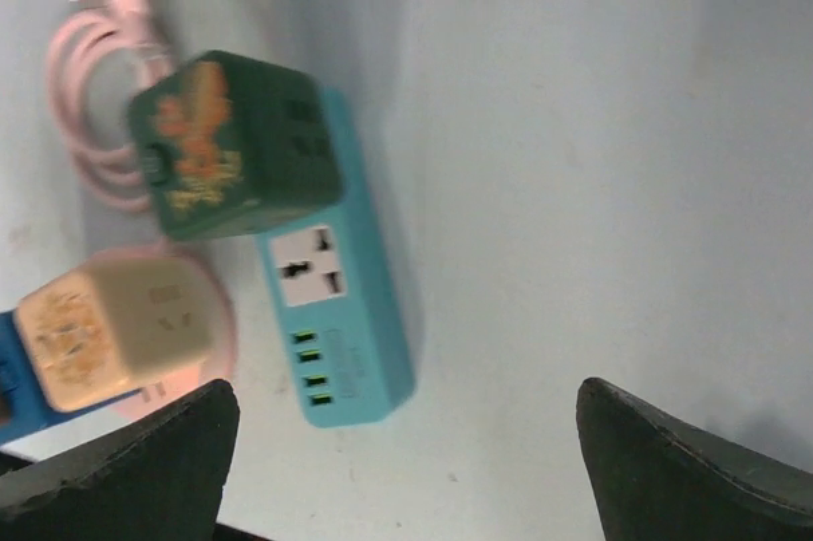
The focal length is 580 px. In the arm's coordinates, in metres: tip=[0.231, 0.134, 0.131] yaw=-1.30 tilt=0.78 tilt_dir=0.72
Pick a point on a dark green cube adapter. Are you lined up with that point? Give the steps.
Dark green cube adapter: at (229, 134)
Where the gripper would land if lowered vertically: (518, 309)
Offset right in the image ≈ -0.078 m
Offset up in the image ≈ 0.071 m
Image right, in the arm's axes = (cos(yaw), sin(yaw)) = (cos(-1.30), sin(-1.30)) = (0.267, -0.964)
Image up, in the arm's axes = (-sin(yaw), cos(yaw)) = (0.964, 0.267)
Move = offset right · image right + offset up · image up = -0.078 · (0.267, -0.964) + 0.071 · (0.964, 0.267) = (0.048, 0.094) m
Target = tip + move = (0.231, 0.134) + (0.048, 0.094) = (0.279, 0.228) m
Length of the move = √(0.048² + 0.094²) = 0.106 m
Lined up (within 0.02 m)? 0.106 ≥ 0.02, so no
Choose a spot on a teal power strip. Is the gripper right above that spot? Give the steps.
Teal power strip: at (320, 253)
Where the gripper would land if lowered vertically: (518, 309)
Offset right in the image ≈ -0.083 m
Offset up in the image ≈ 0.026 m
Image right, in the arm's axes = (cos(yaw), sin(yaw)) = (cos(-1.30), sin(-1.30)) = (0.267, -0.964)
Image up, in the arm's axes = (-sin(yaw), cos(yaw)) = (0.964, 0.267)
Move = offset right · image right + offset up · image up = -0.083 · (0.267, -0.964) + 0.026 · (0.964, 0.267) = (0.003, 0.087) m
Target = tip + move = (0.231, 0.134) + (0.003, 0.087) = (0.234, 0.221) m
Length of the move = √(0.003² + 0.087²) = 0.087 m
Lined up (within 0.02 m)? 0.087 ≥ 0.02, so no
